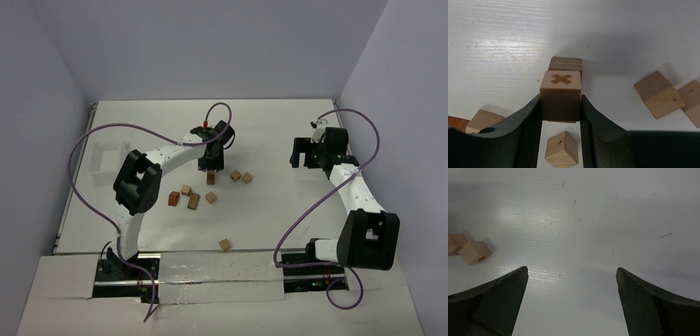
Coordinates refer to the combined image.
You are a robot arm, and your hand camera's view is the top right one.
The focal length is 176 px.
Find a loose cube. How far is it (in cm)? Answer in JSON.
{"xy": [561, 150], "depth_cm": 19.7}
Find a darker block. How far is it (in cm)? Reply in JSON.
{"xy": [565, 63], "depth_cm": 16.5}
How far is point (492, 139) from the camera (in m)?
0.051
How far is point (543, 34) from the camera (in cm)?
16.6
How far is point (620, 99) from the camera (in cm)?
19.7
